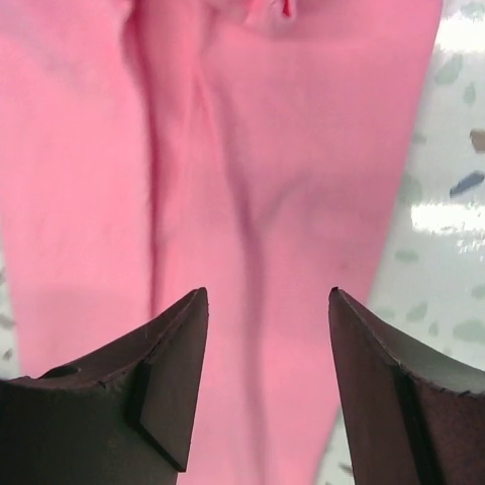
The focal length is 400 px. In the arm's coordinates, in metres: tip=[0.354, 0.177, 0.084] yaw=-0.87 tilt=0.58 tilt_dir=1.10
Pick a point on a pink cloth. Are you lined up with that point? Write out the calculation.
Pink cloth: pixel (264, 113)
Going straight down, the gripper lands at: (300, 240)
Gap right in the image ≈ -0.018 m
Gap up in the image ≈ 0.065 m
Image right, in the arm's axes = (cos(yaw), sin(yaw)) = (cos(-0.87), sin(-0.87)) = (0.645, -0.764)
Image up, in the arm's axes = (-sin(yaw), cos(yaw)) = (0.764, 0.645)
Move = gap right × image right + gap up × image up = -0.018 × (0.645, -0.764) + 0.065 × (0.764, 0.645) = (0.038, 0.056) m
Target = tip + move = (0.354, 0.177) + (0.038, 0.056) = (0.392, 0.233) m
Distance to move = √(0.038² + 0.056²) = 0.068 m
Lined up (within 0.02 m)? 0.068 ≥ 0.02, so no
